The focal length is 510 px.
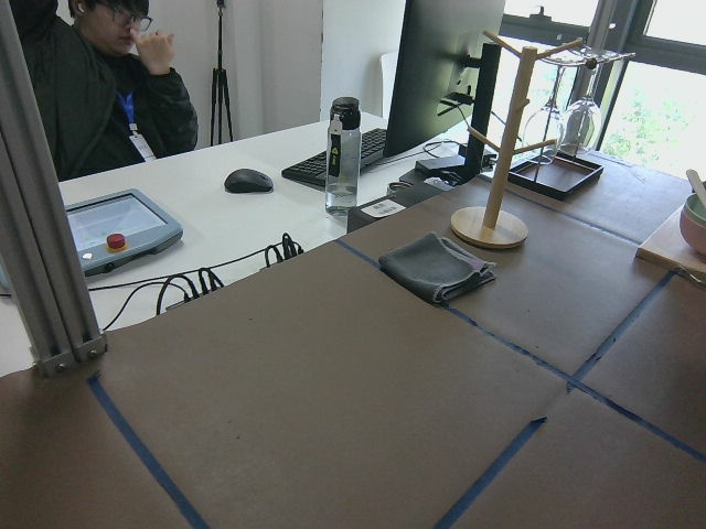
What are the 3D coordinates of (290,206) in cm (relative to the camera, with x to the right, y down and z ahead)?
(-13.6, -13.2, 111.3)

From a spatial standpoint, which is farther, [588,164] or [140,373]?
[588,164]

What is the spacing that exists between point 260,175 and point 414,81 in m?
0.412

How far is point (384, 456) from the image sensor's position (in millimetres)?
481

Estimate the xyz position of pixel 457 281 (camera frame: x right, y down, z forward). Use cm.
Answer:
(14.1, 1.9, 69.9)

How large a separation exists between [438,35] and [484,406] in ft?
2.394

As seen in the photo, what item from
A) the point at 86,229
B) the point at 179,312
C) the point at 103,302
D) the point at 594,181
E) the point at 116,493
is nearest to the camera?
the point at 116,493

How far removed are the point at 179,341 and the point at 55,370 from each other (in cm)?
12.6

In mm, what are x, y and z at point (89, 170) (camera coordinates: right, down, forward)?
(-675, -249, 1313)

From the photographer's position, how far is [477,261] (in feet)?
2.462

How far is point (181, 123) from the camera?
4.826ft

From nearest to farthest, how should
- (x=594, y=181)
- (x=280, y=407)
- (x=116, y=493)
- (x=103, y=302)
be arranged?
(x=116, y=493)
(x=280, y=407)
(x=103, y=302)
(x=594, y=181)

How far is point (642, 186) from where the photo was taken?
1.083m

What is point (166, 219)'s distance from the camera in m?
0.965

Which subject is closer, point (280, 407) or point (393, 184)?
point (280, 407)

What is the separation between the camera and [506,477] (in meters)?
0.471

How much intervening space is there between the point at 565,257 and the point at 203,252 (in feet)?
2.034

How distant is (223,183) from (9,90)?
797mm

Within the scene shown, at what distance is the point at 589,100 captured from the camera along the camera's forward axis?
1.113 meters

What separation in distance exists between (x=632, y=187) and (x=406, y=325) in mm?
720

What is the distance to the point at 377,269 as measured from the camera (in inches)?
29.44

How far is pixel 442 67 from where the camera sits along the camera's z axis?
1.043m

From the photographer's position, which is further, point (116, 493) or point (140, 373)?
point (140, 373)
